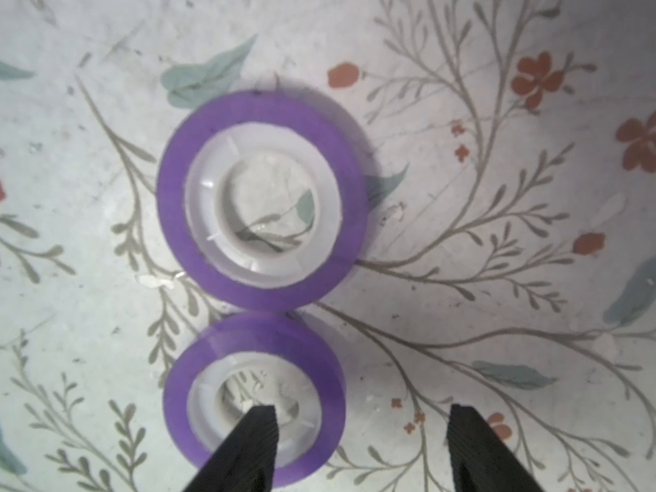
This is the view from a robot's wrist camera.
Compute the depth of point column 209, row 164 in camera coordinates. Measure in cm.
About 8.7 centimeters
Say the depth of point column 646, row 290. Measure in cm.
About 9.3 centimeters
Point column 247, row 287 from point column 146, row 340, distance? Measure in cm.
About 4.1 centimeters
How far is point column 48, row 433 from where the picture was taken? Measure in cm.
About 12.0 centimeters
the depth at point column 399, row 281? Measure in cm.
About 9.8 centimeters
